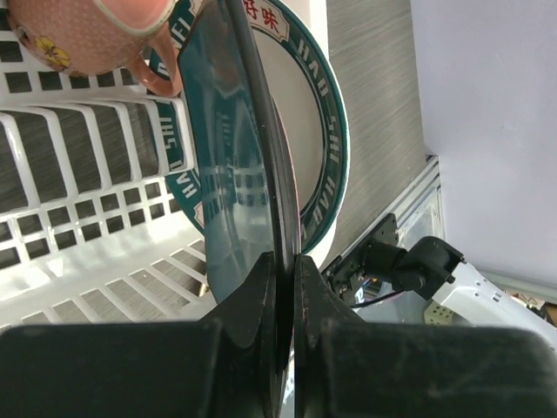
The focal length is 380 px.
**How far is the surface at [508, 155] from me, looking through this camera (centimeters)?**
approx. 67.8 cm

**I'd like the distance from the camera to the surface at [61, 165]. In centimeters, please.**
approx. 25.3 cm

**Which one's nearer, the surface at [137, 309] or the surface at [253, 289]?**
the surface at [253, 289]

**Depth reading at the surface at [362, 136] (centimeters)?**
approx. 59.2 cm

